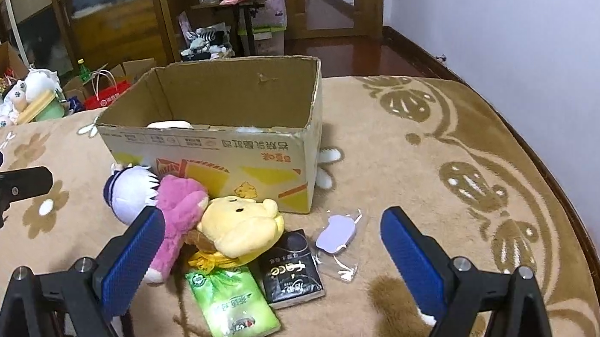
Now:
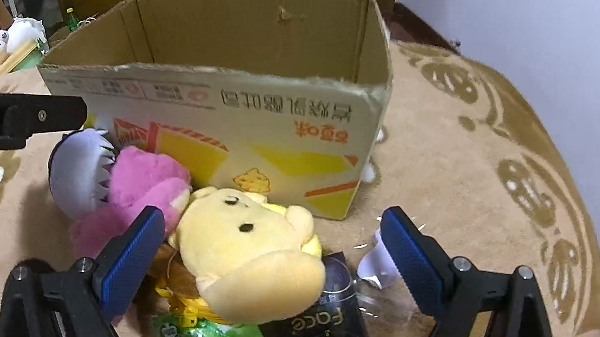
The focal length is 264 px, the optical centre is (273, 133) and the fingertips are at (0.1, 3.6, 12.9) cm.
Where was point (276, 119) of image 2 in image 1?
[251, 152]
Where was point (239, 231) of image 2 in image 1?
[235, 213]
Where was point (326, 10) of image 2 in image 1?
[290, 73]
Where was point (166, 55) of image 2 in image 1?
[181, 110]
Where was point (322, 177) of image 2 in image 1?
[284, 183]
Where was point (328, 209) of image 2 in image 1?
[295, 206]
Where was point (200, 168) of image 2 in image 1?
[213, 184]
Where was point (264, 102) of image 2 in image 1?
[243, 144]
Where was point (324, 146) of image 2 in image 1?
[280, 164]
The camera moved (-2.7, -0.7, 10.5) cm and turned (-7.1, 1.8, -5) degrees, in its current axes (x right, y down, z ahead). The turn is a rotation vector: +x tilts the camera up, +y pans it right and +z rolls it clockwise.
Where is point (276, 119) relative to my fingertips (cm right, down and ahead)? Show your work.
Match in image 1: (251, 152)
Lens distortion: small
With the camera's turn undone = (251, 152) rotated by (7.1, -1.8, 5) degrees = (242, 117)
Parallax in x = 242 - 276 = -34 px
Pixels from centre = 242 - 273 = -31 px
Depth = (focal length * move right - pixels from centre * move ahead) / parallax = (264 * (-2.7) - (-31) * 10.5) / (-34) = (-712.8 - (-325.5)) / (-34) = -387.3 / (-34) = 11.4 cm
Right of the camera = (x - centre x) * depth / focal length = (276 - 273) * 11.4 / 264 = 0.1 cm
Down from the camera = (y - centre y) * depth / focal length = (119 - 133) * 11.4 / 264 = -0.6 cm
From the fingertips = (right, down, depth) - fingertips = (0.1, -0.6, 11.4) - (0.1, 3.6, 12.9) = (0.0, -4.2, -1.5) cm
Between the fingers? no
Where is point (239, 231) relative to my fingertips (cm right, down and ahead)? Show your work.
Match in image 1: (235, 213)
Lens distortion: small
With the camera's turn undone = (235, 213) rotated by (7.1, -1.8, 5) degrees = (222, 175)
Parallax in y = 175 - 231 = -56 px
Pixels from centre = 175 - 133 = 42 px
Depth = (focal length * move down - pixels from centre * move ahead) / parallax = (264 * (-0.7) - 42 * 10.5) / (-56) = (-184.8 - 441) / (-56) = -625.8 / (-56) = 11.2 cm
Right of the camera ≈ -1.5 cm
Down from the camera ≈ 4.4 cm
From the fingertips = (right, down, depth) - fingertips = (-1.5, 4.4, 11.2) - (0.1, 3.6, 12.9) = (-1.6, 0.8, -1.7) cm
Between the fingers? yes
